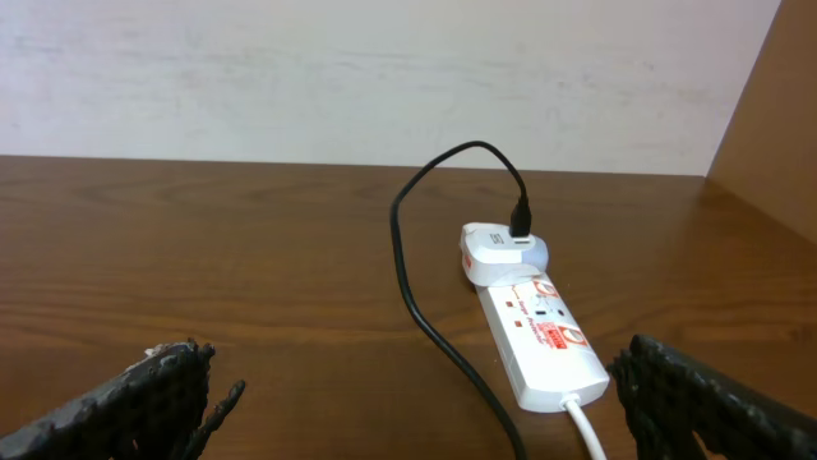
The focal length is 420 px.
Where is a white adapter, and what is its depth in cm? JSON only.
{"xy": [557, 375], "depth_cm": 27.6}
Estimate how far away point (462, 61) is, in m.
0.555
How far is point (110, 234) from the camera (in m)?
0.426
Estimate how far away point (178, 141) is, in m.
0.579
